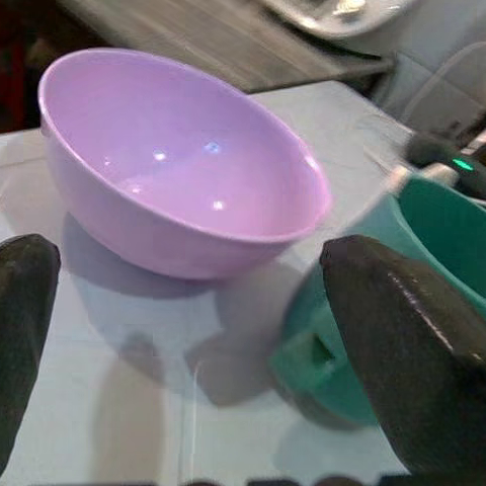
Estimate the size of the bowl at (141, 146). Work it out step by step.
True size ≈ 11.6 cm
Opposite edges: (42, 77), (284, 247)
Apparent size = sqrt((284 - 42)^2 + (247 - 77)^2) = 296 px
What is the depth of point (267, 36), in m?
0.521
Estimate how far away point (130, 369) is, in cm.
15.7
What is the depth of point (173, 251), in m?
0.151
